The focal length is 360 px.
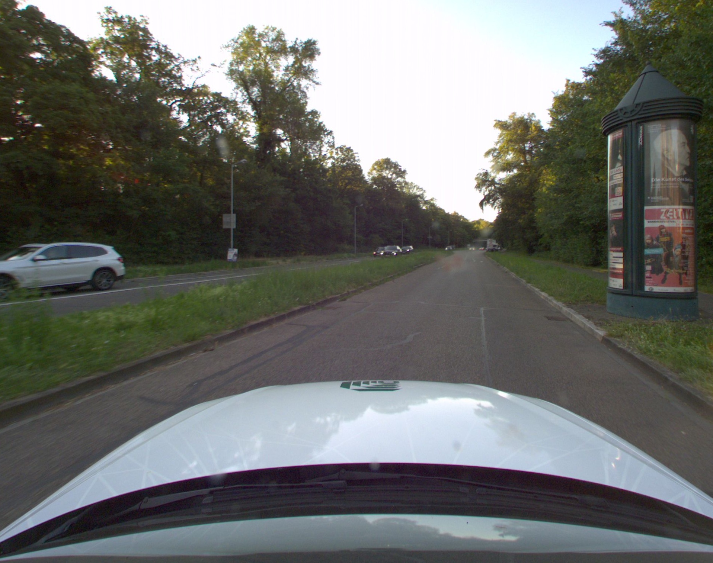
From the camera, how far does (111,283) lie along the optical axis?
13.0 m

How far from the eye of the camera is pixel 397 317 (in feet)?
26.6

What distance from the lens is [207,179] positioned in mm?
34781

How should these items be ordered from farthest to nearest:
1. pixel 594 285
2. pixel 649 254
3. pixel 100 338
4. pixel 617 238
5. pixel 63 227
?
pixel 63 227 → pixel 594 285 → pixel 617 238 → pixel 649 254 → pixel 100 338

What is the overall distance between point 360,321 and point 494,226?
51.2 metres

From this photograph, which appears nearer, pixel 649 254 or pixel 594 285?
pixel 649 254

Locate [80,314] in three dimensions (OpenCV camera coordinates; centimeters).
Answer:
(-484, 55, 656)

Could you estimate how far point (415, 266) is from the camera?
24772 mm

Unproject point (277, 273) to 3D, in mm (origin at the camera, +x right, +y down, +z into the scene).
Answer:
(-2460, -277, 11346)

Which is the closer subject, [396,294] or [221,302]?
[221,302]

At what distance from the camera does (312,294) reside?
10.1 metres

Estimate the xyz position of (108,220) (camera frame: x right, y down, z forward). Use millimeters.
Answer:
(-14844, -3649, 21727)

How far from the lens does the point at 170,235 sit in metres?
24.0

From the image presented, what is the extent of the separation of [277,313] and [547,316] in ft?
20.0

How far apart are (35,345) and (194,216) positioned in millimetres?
23263

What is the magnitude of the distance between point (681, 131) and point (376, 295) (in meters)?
8.42

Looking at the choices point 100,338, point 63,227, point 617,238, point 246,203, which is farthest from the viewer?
point 246,203

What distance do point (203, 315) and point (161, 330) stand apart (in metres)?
0.99

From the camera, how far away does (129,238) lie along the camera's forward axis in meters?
22.8

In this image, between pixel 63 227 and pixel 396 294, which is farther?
pixel 63 227

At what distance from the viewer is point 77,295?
36.9ft

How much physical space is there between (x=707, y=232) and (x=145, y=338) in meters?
17.4

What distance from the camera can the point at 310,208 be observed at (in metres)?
47.0
